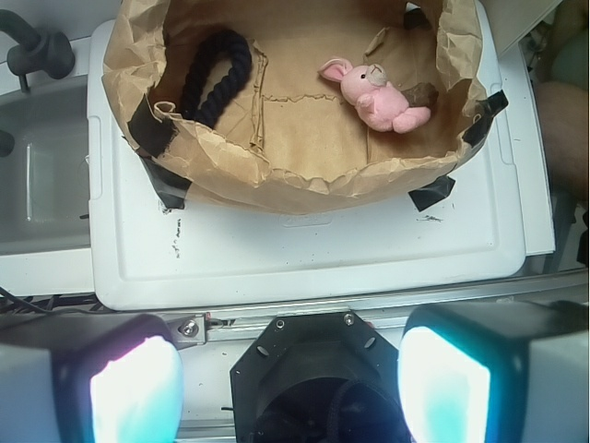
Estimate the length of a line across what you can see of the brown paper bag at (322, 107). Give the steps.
Real size ≈ 21.8 cm
Opposite edges: (112, 107), (480, 107)
Size in the image = 480 - 112 = 368 px
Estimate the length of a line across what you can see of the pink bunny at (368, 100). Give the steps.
Real size ≈ 3.5 cm
Opposite edges: (358, 112), (387, 80)
Size in the image = √((387 - 358)² + (112 - 80)²) = 43 px
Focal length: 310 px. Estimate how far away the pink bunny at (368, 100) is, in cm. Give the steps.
Depth = focal length × real size / size in the image = 310 × 3.5 / 43 = 25.2 cm
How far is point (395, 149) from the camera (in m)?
0.272
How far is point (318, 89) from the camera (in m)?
0.287
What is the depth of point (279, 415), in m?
0.195
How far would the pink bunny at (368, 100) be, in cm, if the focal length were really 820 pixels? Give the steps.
Depth = focal length × real size / size in the image = 820 × 3.5 / 43 = 66.7 cm
